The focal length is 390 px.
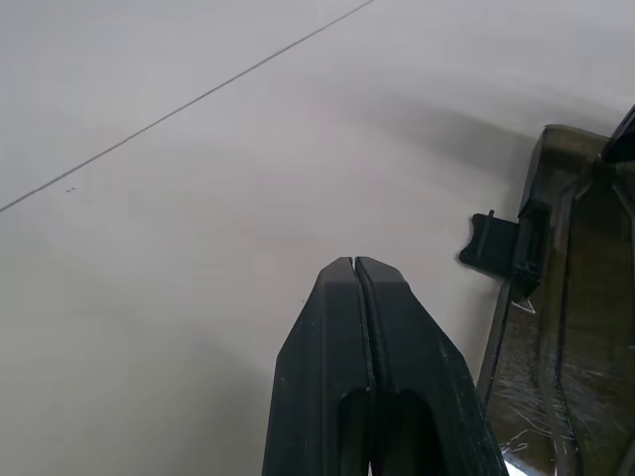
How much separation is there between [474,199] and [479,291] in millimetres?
57

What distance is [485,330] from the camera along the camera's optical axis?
153 millimetres

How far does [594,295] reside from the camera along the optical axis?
0.530ft

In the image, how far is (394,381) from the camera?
0.188ft

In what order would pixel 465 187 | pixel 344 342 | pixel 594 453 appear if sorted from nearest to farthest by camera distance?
1. pixel 344 342
2. pixel 594 453
3. pixel 465 187

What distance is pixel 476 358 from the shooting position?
145 mm

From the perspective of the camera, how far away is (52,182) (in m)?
0.199

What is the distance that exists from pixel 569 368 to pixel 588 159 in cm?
13.0

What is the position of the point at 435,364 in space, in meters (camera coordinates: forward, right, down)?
(0.061, 0.018, 0.020)

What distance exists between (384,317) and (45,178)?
20.5 cm

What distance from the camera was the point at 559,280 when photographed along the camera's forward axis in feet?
0.541

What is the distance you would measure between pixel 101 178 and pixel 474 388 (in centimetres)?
20.2

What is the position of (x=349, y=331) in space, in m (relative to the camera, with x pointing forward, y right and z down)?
(0.065, 0.005, 0.015)

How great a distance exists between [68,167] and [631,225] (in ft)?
0.938

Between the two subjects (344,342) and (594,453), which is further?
(594,453)

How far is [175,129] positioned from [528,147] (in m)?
0.211

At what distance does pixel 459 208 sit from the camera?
19.7 centimetres

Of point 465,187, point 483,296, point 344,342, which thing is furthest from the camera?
point 465,187

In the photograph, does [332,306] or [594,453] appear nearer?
[332,306]

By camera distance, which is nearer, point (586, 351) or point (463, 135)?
point (586, 351)

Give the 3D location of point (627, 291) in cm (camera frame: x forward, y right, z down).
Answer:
(16.4, 13.2, 2.2)

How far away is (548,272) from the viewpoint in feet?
0.548

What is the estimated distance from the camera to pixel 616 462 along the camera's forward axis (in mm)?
122
